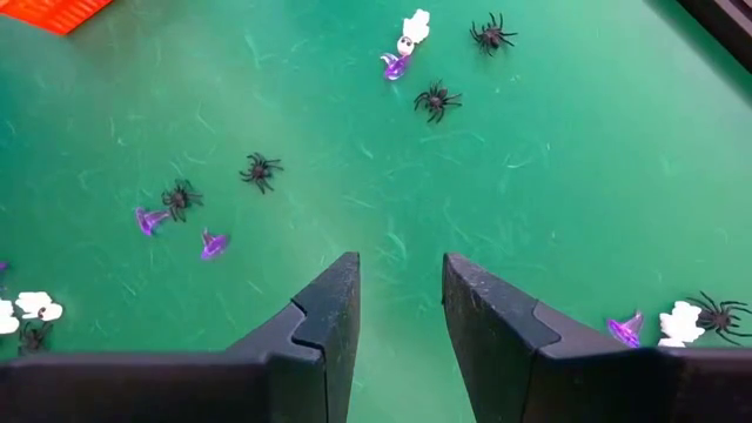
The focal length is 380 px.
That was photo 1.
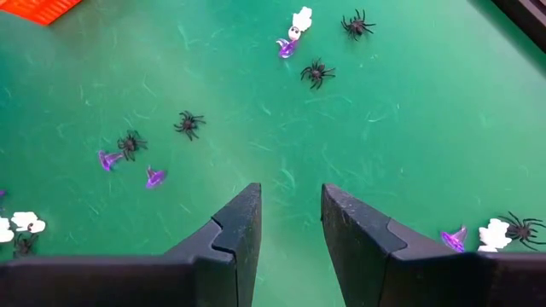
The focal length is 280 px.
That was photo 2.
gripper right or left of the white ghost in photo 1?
left

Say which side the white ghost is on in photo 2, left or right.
right

